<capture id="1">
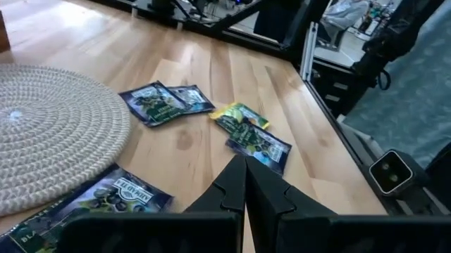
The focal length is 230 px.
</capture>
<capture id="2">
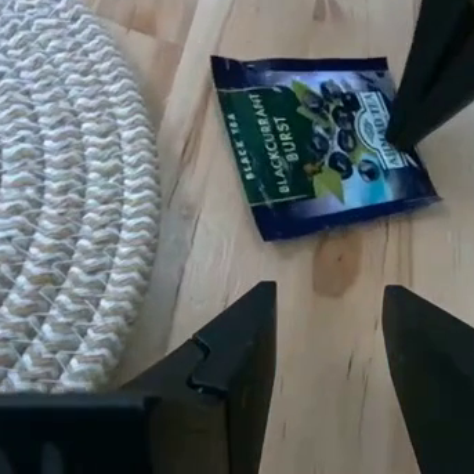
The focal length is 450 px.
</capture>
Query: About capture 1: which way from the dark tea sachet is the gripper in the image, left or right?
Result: right
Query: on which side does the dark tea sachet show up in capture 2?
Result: right
